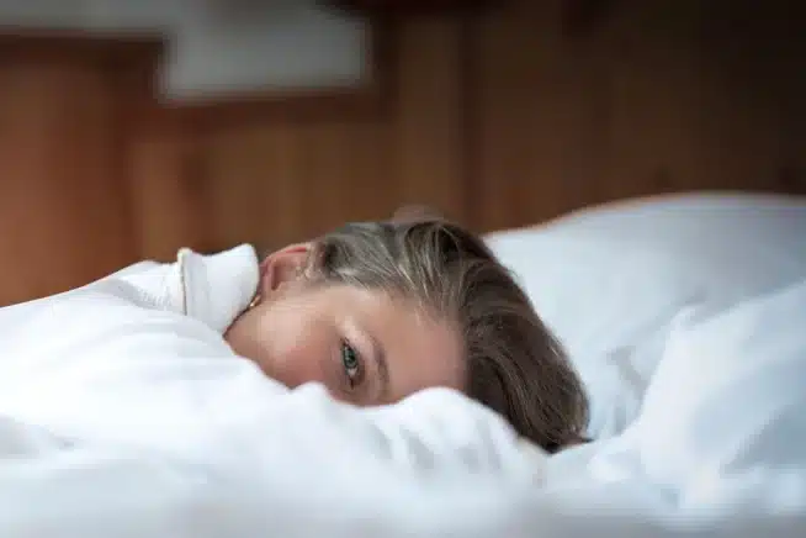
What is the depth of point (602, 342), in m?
1.588
